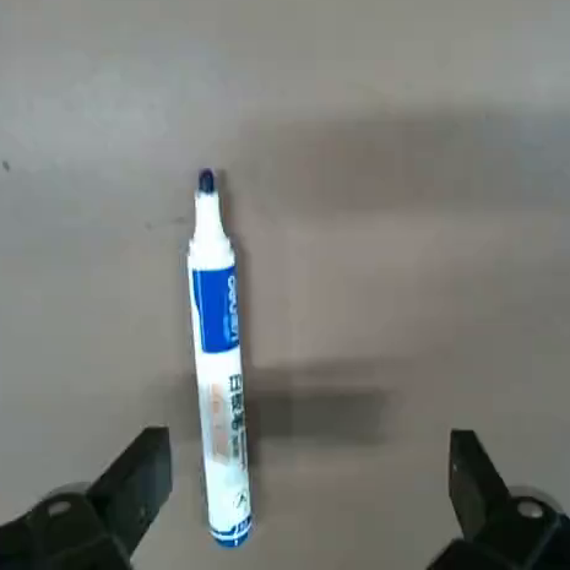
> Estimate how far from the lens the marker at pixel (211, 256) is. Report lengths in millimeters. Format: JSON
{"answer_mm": 153}
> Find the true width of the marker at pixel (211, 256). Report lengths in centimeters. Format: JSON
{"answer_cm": 1.5}
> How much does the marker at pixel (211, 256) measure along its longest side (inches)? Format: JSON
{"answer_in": 5.4}
